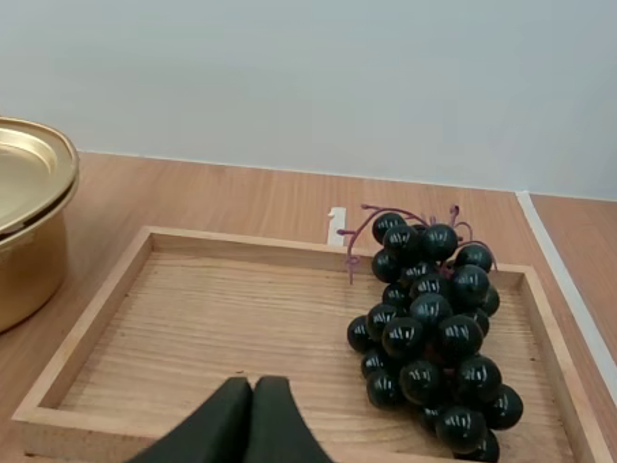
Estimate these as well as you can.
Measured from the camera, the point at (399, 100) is 44.4 cm away.
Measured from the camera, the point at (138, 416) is 24.6 cm away.
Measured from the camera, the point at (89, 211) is 41.2 cm away.
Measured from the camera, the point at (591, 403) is 27.7 cm away.
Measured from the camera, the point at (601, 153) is 45.1 cm away.
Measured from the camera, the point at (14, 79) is 46.8 cm away.
